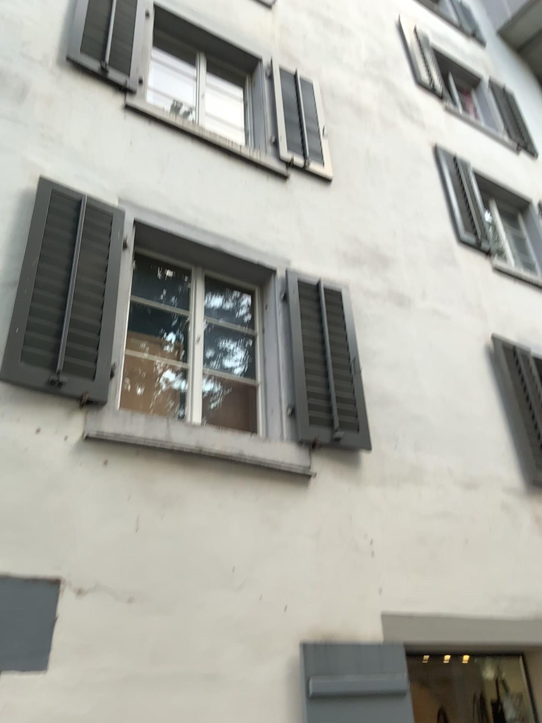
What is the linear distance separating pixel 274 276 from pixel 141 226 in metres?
1.01

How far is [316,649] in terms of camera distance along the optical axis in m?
3.12

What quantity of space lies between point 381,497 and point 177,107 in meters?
3.33

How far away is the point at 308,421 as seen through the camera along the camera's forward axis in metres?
3.90

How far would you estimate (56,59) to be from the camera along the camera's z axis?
4223 mm

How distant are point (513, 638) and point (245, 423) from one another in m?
2.24

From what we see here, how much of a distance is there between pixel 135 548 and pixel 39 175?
230 centimetres

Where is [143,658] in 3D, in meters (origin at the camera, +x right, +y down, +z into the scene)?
(-0.59, 1.36, 2.76)

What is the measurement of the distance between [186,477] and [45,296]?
4.07ft

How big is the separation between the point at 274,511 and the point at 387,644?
96cm

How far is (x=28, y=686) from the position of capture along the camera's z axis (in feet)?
8.22

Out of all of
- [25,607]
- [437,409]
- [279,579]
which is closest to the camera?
[25,607]

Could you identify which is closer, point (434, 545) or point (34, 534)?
point (34, 534)

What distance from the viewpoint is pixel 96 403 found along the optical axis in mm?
3207

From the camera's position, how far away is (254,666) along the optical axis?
2.99 m

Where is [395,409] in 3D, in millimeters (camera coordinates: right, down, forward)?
(908, 368, 4449)

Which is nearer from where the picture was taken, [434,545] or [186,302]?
[434,545]

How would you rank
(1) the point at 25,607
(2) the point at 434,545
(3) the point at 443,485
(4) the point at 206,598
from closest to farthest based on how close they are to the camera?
1. (1) the point at 25,607
2. (4) the point at 206,598
3. (2) the point at 434,545
4. (3) the point at 443,485

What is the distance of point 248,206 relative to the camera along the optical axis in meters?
4.67

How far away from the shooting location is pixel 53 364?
10.3 ft

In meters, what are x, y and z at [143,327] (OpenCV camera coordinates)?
(-0.91, -0.23, 4.29)

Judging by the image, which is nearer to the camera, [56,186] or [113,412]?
[113,412]

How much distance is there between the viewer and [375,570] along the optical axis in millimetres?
3641
